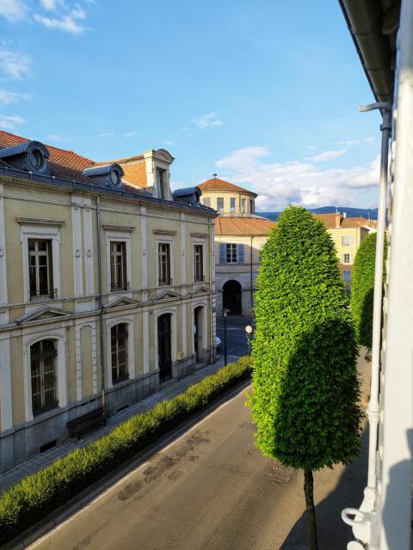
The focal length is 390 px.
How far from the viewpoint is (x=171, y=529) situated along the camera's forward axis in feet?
34.3

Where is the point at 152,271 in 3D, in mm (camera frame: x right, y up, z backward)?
(-2766, 199, -20047)

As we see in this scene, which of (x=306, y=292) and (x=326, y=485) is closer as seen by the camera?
(x=306, y=292)

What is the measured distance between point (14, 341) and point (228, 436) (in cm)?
901

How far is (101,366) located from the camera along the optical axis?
1692 cm

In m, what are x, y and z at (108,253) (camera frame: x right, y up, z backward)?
(-4.35, 0.98, -17.36)

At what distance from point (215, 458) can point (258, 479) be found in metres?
2.04

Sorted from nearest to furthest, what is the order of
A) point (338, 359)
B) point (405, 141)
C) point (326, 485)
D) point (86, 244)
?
point (405, 141)
point (338, 359)
point (326, 485)
point (86, 244)

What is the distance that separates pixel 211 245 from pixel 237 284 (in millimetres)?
20491

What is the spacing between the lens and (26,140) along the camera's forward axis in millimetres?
18500

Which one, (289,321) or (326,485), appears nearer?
(289,321)

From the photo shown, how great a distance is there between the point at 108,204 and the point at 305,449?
12912 millimetres

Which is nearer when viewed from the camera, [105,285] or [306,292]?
[306,292]

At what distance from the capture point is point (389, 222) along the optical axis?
258 cm

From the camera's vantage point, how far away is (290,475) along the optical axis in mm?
12906

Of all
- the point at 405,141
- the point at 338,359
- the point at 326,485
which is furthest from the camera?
the point at 326,485

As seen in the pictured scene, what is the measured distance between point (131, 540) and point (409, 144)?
11313 millimetres

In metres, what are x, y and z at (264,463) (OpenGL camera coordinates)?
(2.04, -6.64, -13.70)

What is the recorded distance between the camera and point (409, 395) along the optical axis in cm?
228

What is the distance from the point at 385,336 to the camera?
2.50 metres

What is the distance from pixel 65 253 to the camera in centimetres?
1537

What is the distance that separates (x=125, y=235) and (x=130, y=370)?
21.3 ft

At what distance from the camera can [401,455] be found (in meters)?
2.29
